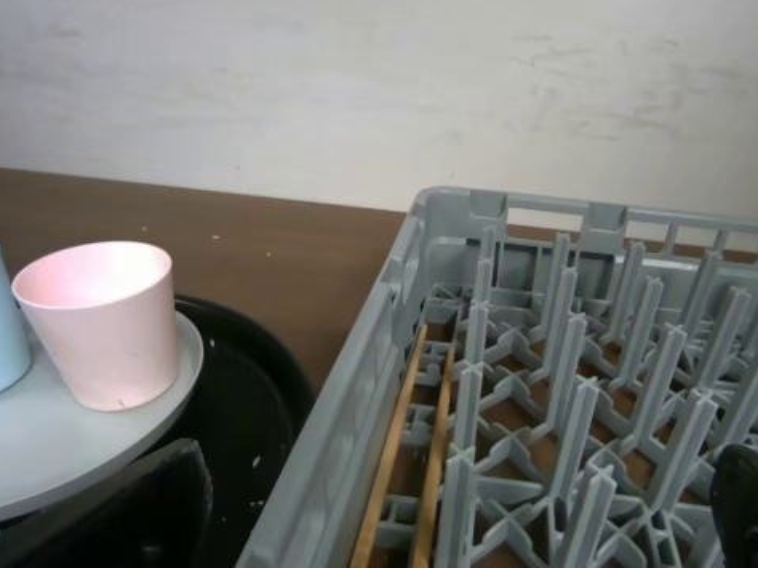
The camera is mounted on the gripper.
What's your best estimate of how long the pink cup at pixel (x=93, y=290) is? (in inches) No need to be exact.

4

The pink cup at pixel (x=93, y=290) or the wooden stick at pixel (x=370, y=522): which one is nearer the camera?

wooden stick

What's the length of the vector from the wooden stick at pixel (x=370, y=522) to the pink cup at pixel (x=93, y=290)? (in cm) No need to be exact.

23

